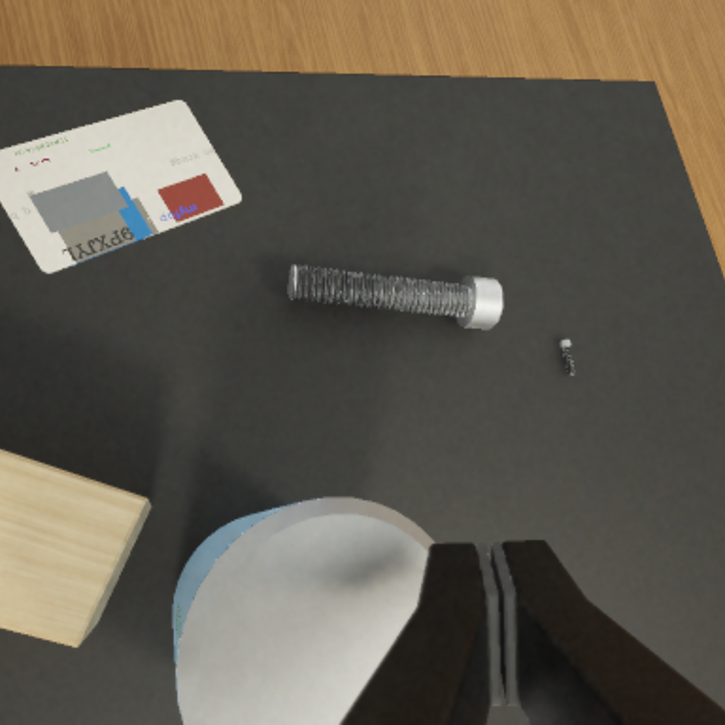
Determine the left-right offset of the can at column 293, row 610 from the fingertips. Use a full sentence. The left/right displacement of the can at column 293, row 610 relative to the tool tip is 1.6 inches to the left.
how much to nudge the hand left or right for the card at column 108, row 184
Use a full sentence. Taken left-right from the claw, the card at column 108, row 184 is located 5.8 inches to the left.
In the direction the gripper is pointing, how far off is the card at column 108, row 184? Use a full sentence. Projected onto the approach axis, the distance from the fingertips to the card at column 108, row 184 comes to 5.6 inches.
Please report the left/right offset of the bolt at column 403, row 293 from the gripper. Use a full sentence. To line the gripper up with the bolt at column 403, row 293, it needs to move 1.0 inches to the left.
In the wrist camera's image, what's the vertical gap between the bolt at column 567, row 355 and the gripper's pointing direction? Use a full sentence. In the wrist view, the vertical jog that puts the tool tip in line with the bolt at column 567, row 355 is 1.4 inches up.
Fingertips: closer than 3.7 inches to the block at column 36, row 542? Write 1 for yes and 0 for no. 0
